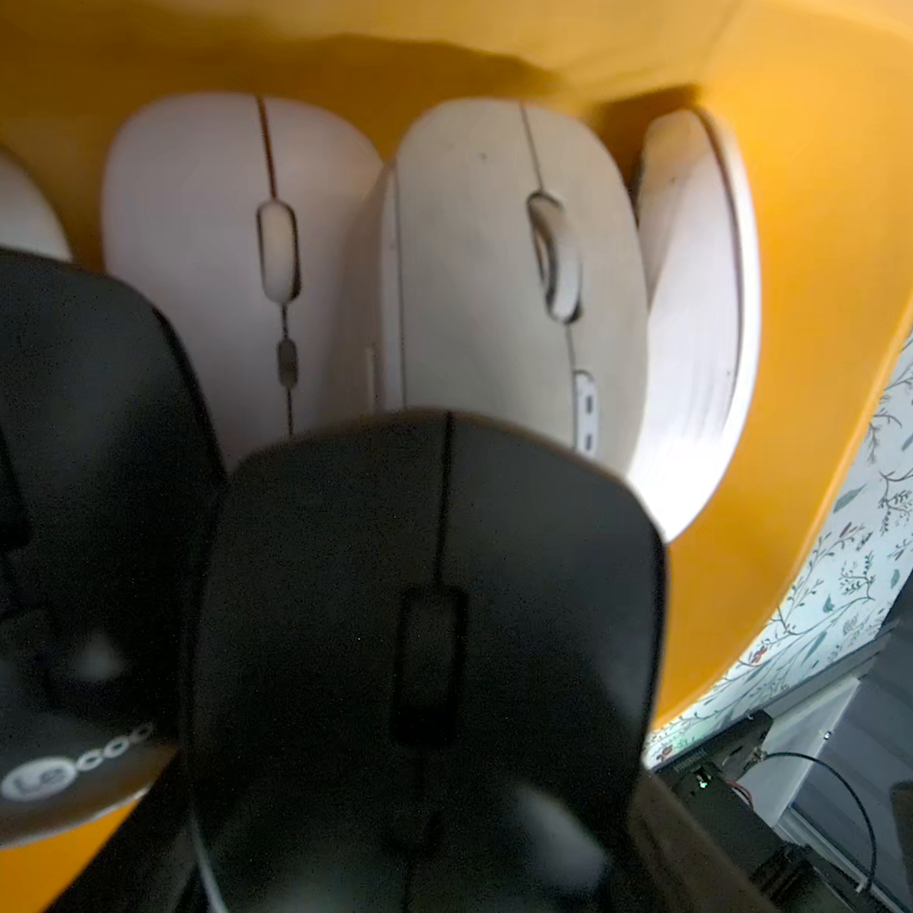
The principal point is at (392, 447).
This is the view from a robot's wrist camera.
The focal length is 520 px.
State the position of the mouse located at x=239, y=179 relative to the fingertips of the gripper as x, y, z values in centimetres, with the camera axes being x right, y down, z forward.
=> (-2.6, -9.3, -1.0)
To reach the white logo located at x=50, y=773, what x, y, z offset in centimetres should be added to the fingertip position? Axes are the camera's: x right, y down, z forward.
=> (-4.7, -0.9, -2.5)
